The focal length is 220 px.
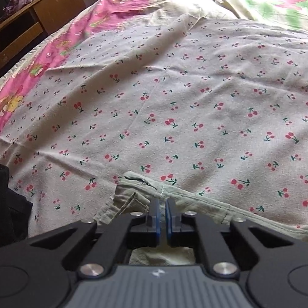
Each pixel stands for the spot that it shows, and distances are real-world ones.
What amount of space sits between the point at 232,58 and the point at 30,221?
38.0 centimetres

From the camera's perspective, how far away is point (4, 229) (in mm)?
217

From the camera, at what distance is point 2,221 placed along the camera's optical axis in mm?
219

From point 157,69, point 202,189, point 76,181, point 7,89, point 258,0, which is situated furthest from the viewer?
point 7,89

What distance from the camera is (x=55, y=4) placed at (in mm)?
993

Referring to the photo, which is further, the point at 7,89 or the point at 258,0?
the point at 7,89

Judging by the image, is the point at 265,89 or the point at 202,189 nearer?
the point at 202,189

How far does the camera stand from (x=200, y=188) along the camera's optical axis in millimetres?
230

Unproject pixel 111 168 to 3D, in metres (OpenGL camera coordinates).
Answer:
(-0.050, -0.017, -0.261)

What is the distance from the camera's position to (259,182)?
0.688ft

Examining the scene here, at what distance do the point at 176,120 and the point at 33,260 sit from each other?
0.851 feet

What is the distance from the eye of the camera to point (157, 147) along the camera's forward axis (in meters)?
0.271

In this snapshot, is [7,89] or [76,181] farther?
[7,89]

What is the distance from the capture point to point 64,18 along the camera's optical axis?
107.8 centimetres

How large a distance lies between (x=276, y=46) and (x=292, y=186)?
26.3 centimetres

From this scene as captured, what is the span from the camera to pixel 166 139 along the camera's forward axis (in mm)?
278

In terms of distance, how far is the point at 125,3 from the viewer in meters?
0.680

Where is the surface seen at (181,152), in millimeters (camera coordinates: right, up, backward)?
(32, 2, -260)

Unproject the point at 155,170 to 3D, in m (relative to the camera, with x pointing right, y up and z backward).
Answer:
(0.002, -0.018, -0.254)

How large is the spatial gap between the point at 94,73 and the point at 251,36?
0.971ft

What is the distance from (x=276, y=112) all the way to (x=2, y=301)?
31.0 cm

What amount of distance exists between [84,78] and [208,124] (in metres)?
0.240

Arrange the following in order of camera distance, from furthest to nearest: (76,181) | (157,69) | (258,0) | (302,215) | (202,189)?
(258,0), (157,69), (76,181), (202,189), (302,215)
